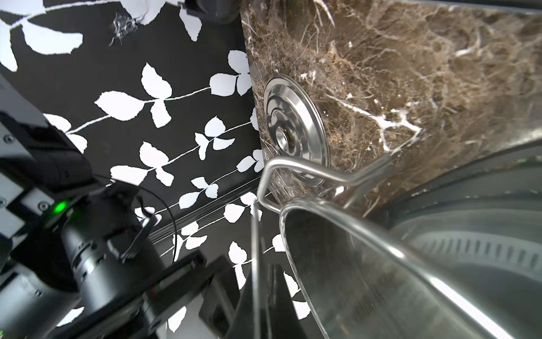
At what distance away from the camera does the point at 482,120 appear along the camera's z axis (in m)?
0.150

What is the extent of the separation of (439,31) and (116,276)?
0.312 metres

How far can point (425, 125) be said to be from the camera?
19.2 cm

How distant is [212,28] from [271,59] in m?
0.236

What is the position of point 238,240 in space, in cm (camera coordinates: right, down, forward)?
(-11.8, 30.3, 80.9)

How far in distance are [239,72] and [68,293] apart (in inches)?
23.99

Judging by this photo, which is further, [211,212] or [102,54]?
[211,212]

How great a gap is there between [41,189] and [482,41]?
340 mm

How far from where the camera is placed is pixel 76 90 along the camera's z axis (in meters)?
0.458

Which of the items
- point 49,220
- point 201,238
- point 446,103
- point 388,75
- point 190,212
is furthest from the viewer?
point 190,212

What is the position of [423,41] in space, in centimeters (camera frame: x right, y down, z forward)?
(13.8, -10.0, 16.6)

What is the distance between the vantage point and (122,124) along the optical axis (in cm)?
54.6

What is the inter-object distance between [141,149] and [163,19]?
0.360 m

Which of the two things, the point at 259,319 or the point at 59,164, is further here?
the point at 59,164

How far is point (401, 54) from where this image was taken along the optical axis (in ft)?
0.609

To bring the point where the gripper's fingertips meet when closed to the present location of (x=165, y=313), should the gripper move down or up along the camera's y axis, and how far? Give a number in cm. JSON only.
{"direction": "down", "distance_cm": 4.6}

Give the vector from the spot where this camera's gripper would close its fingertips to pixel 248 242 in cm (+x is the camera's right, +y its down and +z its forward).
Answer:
(-7.5, 25.8, 70.3)

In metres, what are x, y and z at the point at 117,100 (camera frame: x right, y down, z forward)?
(-0.399, -0.159, 0.510)

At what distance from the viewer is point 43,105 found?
0.444m

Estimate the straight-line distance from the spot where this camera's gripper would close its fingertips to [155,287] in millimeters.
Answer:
95

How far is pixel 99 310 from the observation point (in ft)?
0.394

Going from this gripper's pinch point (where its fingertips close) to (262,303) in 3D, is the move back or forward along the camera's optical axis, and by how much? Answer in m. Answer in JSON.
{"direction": "back", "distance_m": 0.024}

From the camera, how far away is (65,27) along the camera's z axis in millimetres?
394

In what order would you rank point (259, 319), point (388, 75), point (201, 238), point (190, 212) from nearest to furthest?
point (259, 319)
point (388, 75)
point (201, 238)
point (190, 212)

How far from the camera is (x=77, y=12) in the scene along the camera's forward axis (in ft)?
1.281

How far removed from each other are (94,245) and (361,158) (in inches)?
12.76
